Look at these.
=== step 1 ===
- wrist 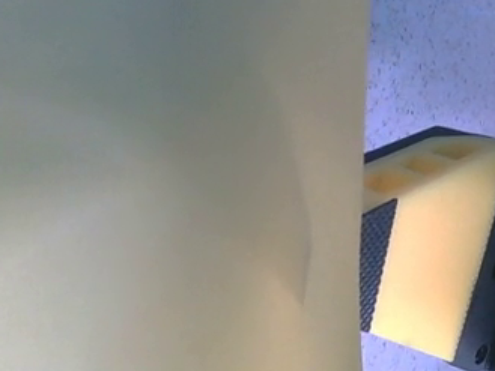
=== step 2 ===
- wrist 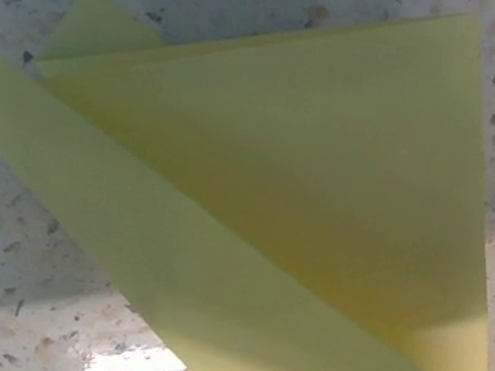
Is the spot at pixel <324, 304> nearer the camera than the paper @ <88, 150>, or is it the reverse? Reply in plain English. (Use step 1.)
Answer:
The closer one is the spot at pixel <324, 304>.
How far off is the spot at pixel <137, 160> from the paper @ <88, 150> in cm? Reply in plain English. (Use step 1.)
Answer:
Roughly 1.6 centimeters.
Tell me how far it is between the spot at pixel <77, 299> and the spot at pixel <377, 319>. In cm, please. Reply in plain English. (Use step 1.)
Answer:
About 7.3 centimeters, straight-line.
